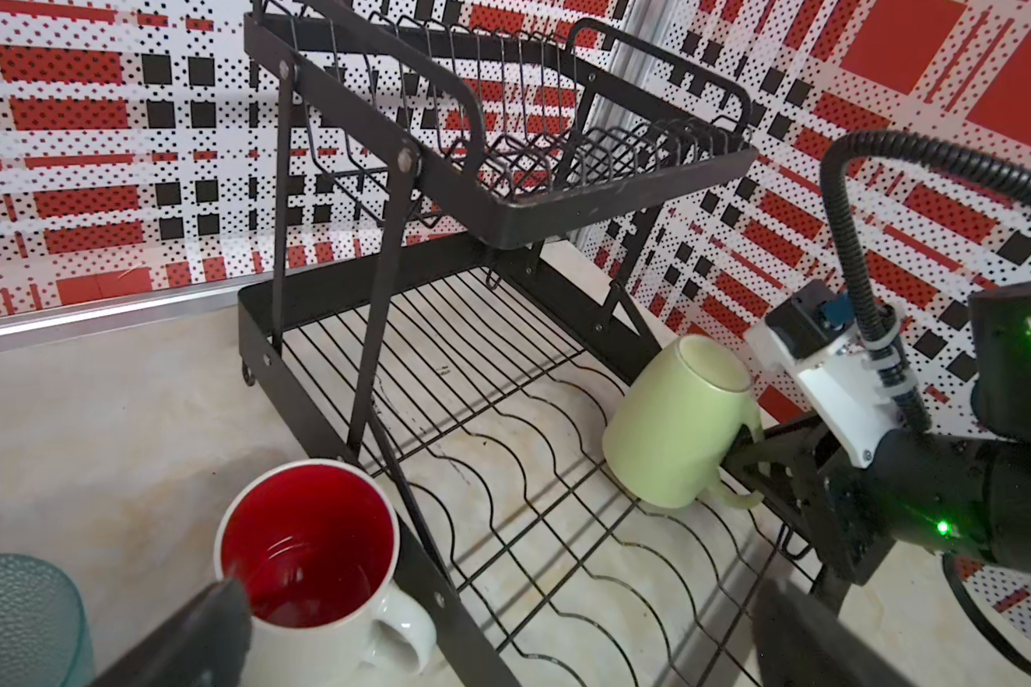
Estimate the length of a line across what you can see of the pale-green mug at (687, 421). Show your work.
Actual size: about 10.5 cm
Opposite edges: (610, 421), (761, 421)
Size in pixels = 761 - 610 = 151 px
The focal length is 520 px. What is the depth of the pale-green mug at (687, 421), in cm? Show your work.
Depth = focal length * actual size / size in pixels = 520 * 10.5 / 151 = 36.2 cm
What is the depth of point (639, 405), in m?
0.383
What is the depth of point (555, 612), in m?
0.338
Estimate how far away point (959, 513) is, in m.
0.255
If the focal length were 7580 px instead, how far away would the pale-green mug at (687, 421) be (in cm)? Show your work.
Depth = focal length * actual size / size in pixels = 7580 * 10.5 / 151 = 527.1 cm
